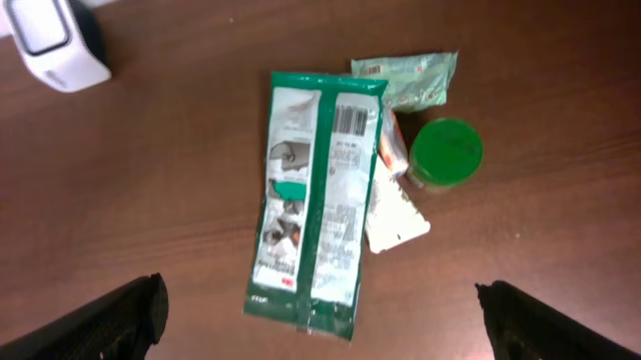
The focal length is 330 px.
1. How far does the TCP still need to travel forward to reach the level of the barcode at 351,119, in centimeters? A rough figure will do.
28 centimeters.
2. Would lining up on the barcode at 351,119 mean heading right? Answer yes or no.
Yes.
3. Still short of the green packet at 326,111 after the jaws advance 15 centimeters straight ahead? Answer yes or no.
Yes.
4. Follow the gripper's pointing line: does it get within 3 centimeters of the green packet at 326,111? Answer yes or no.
Yes.
